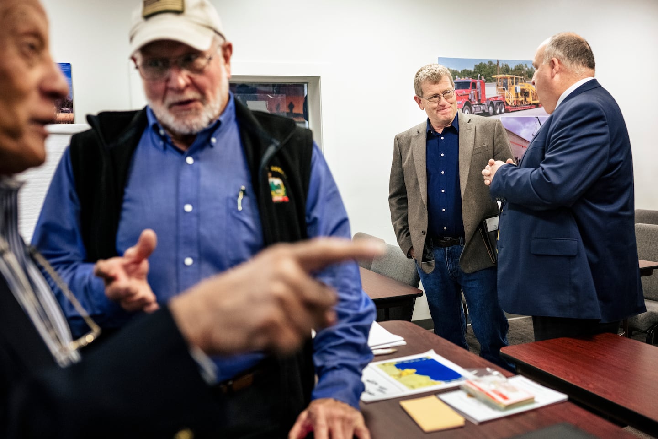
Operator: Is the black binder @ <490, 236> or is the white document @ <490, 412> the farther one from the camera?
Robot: the black binder
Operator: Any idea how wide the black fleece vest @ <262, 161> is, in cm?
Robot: Probably around 58.5 cm.
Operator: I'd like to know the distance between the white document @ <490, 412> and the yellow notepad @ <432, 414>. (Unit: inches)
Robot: I'd say 4.2 in.
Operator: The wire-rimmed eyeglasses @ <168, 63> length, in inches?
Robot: 5.5 in, roughly.
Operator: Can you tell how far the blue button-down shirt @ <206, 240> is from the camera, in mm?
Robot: I'd say 1152 mm.
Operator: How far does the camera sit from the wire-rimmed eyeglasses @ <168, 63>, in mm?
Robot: Around 1158 mm.
